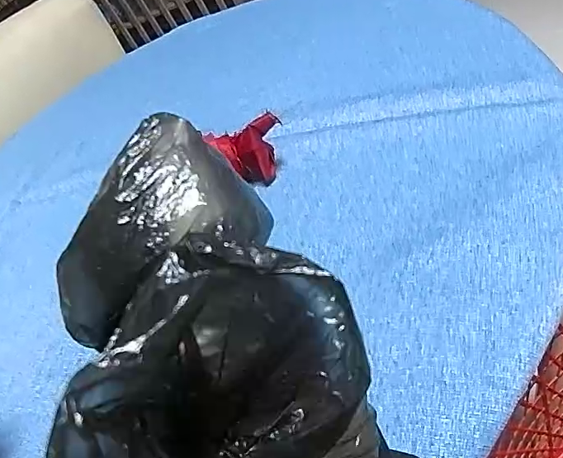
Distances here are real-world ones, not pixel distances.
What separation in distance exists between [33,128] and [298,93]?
533mm

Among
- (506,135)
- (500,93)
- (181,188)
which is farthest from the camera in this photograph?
(500,93)

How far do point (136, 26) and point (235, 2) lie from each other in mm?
541

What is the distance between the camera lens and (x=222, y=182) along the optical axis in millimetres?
101

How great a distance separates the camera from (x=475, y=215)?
0.241 metres

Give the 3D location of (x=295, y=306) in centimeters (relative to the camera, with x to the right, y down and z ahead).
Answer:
(0.3, 1.3, 8.5)

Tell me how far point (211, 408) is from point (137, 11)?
2.474m

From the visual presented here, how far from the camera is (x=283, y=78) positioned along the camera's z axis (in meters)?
0.457

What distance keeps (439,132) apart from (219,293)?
25.7cm

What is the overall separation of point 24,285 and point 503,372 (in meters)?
0.362

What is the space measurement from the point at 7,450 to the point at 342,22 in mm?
498

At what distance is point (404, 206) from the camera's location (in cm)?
26.9

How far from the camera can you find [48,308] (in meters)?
0.339

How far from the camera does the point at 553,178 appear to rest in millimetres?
239

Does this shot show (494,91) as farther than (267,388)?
Yes

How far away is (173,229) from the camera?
94mm

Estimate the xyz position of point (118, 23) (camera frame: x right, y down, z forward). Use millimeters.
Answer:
(-782, -1033, 2285)

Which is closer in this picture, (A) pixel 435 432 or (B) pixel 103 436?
(B) pixel 103 436

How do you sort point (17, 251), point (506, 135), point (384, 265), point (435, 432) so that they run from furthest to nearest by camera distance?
point (17, 251) > point (506, 135) > point (384, 265) > point (435, 432)

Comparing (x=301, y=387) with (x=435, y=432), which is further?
(x=435, y=432)

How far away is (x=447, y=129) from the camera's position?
30.2 cm

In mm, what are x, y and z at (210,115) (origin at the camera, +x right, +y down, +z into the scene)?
(-64, -106, 463)

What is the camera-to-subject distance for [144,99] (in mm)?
589
